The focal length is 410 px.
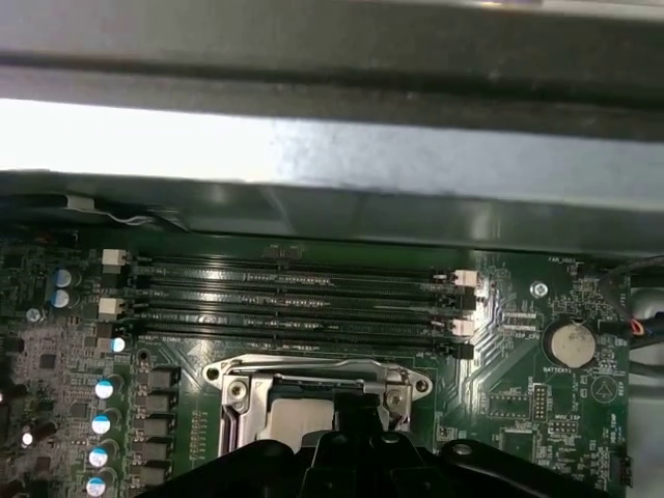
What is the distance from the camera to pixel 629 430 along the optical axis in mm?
199

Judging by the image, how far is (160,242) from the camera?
0.19 m

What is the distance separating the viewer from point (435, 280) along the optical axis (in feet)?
0.61

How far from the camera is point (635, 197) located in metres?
0.04

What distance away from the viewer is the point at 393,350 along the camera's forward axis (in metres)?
0.18

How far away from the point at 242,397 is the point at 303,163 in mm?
159

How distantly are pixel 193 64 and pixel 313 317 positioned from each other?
154mm

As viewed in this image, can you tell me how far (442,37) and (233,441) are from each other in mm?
181

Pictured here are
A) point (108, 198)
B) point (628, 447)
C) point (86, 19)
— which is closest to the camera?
point (86, 19)

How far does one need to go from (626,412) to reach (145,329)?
0.22 metres

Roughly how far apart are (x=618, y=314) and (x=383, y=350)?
0.11 m

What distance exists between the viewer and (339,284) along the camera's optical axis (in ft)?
0.61

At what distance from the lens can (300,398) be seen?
7.01 inches

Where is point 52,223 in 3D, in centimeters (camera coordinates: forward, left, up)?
(18.0, 12.3, 1.3)

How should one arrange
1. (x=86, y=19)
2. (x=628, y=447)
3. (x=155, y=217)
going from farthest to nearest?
(x=628, y=447) → (x=155, y=217) → (x=86, y=19)

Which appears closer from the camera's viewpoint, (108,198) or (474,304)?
(108,198)

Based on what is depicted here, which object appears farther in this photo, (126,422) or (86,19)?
(126,422)

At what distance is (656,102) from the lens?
0.130 ft

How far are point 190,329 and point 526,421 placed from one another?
0.16 metres

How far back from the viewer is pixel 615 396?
0.614ft

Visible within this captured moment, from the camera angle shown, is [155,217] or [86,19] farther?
[155,217]

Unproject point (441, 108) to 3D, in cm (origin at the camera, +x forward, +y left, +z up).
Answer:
(4.0, -1.1, 1.4)

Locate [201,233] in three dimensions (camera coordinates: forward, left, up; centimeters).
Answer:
(18.8, 5.8, 0.9)
